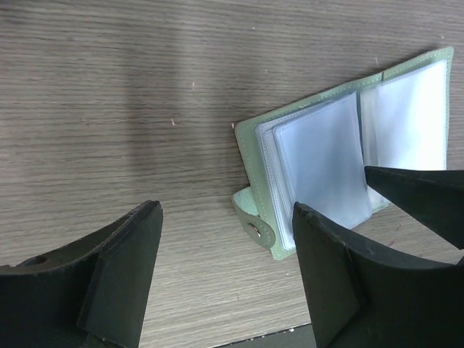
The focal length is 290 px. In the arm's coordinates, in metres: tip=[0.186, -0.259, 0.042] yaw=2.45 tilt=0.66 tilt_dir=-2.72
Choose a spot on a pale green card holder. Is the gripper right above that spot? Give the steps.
Pale green card holder: pixel (251, 201)
Where the gripper would land: (211, 191)
Error right in the image ≈ 0.025 m
Error up in the image ≈ -0.009 m
Image right, in the arm's axes = (cos(yaw), sin(yaw)) = (cos(2.45), sin(2.45)) = (-0.770, 0.638)
Image up, in the arm's axes = (-sin(yaw), cos(yaw)) = (-0.638, -0.770)
Move = error right × image right + error up × image up = 0.025 × (-0.770, 0.638) + (-0.009) × (-0.638, -0.770) = (-0.014, 0.023) m
New position = tip + move = (0.186, -0.259) + (-0.014, 0.023) = (0.172, -0.236) m
Length of the move = √((-0.014)² + 0.023²) = 0.027 m
Lined up (within 0.02 m)? 0.027 ≥ 0.02, so no
